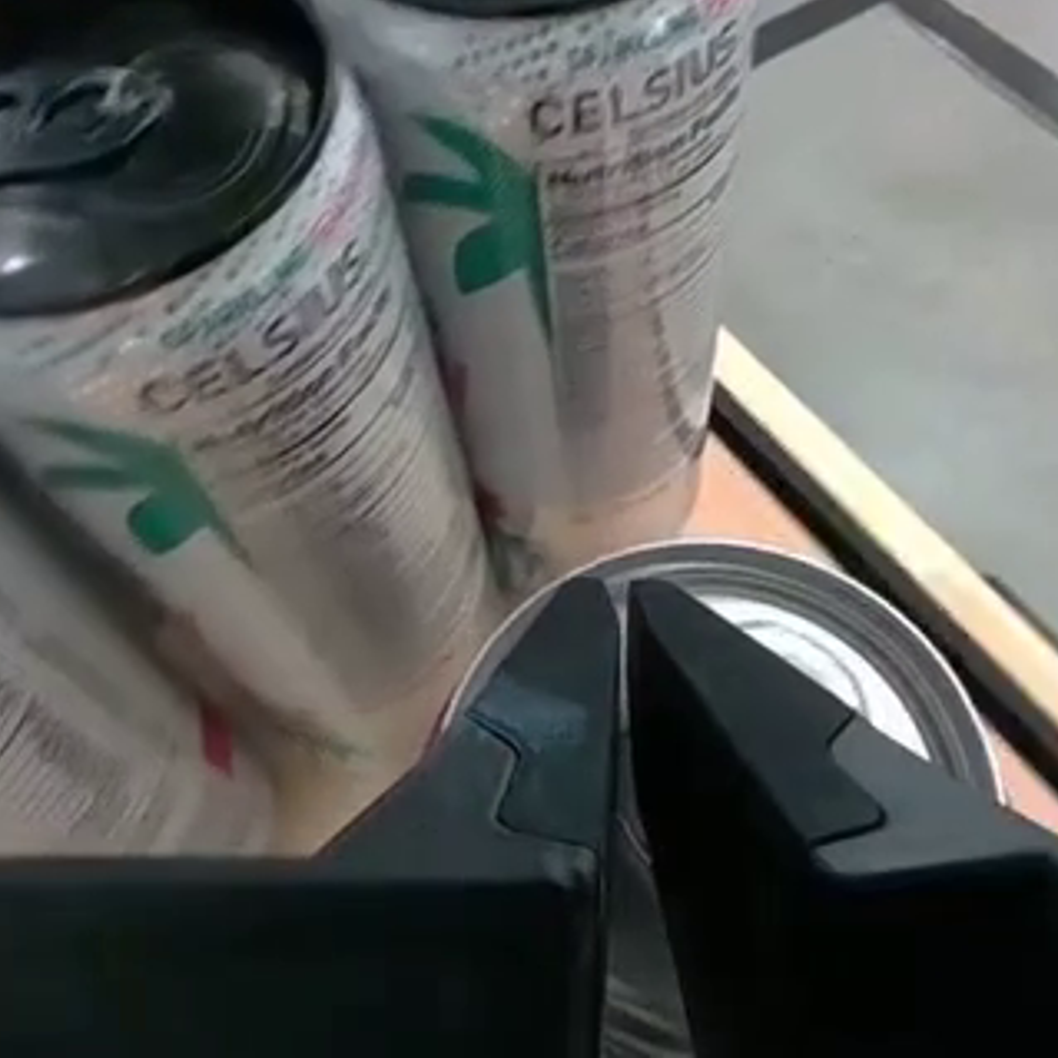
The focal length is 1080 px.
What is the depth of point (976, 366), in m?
1.302
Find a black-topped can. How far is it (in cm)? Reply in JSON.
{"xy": [114, 197], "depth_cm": 10.8}
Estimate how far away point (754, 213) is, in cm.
146.0
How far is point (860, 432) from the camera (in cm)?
126.8
